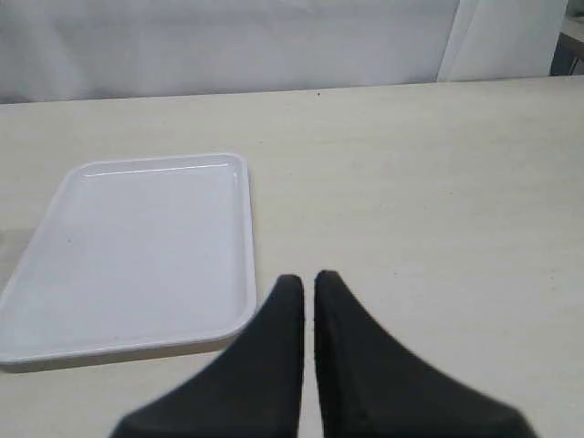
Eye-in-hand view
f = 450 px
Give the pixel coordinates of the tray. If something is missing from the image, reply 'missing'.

(138, 247)

